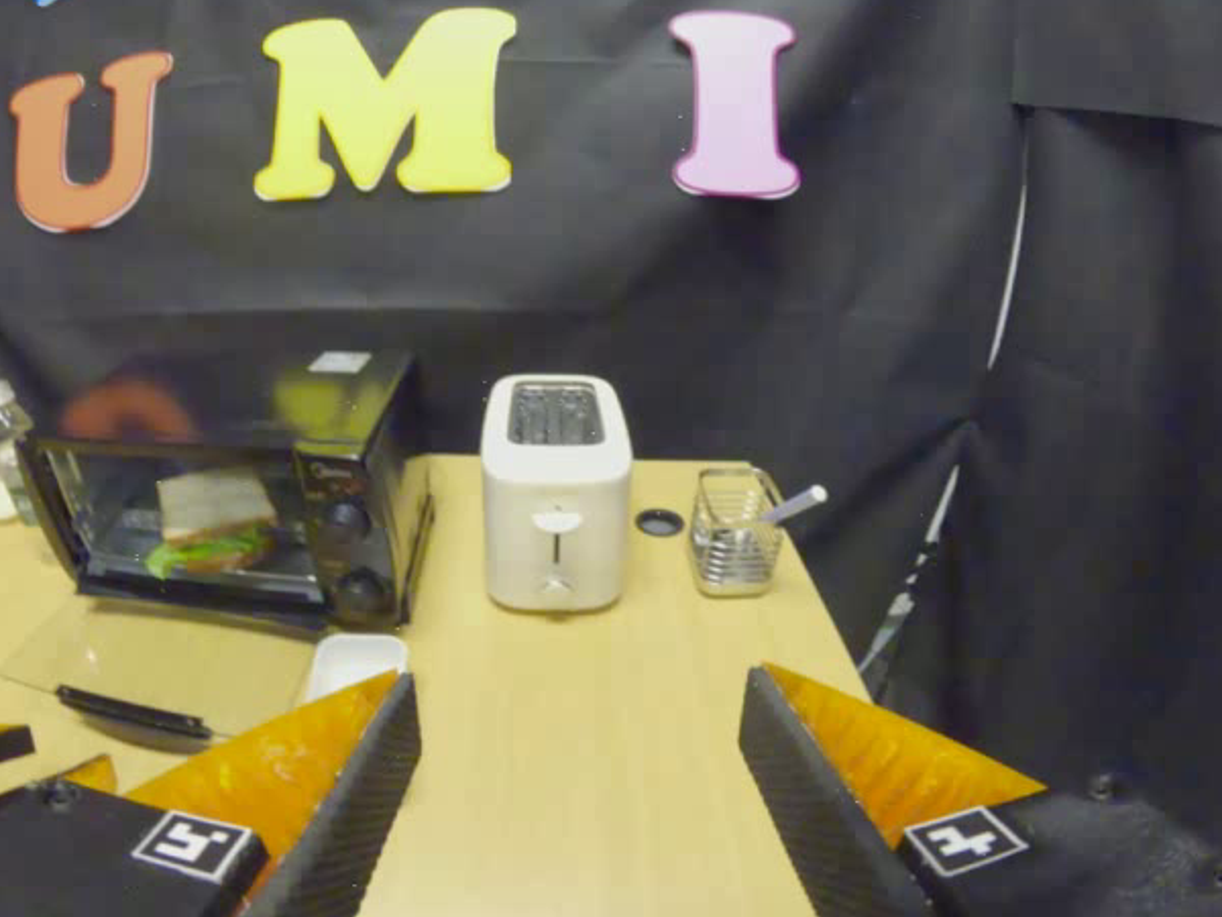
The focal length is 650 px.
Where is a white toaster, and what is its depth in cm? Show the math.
Pixel: (559, 457)
Endpoints: (483, 492), (630, 492)
Apparent span = 630 - 483 = 147 px
Physical span ≈ 10.8 cm
Depth = focal length * physical span / apparent span = 650 * 10.8 / 147 = 47.8 cm
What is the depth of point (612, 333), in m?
0.821
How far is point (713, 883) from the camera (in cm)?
27.7
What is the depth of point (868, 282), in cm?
77.8
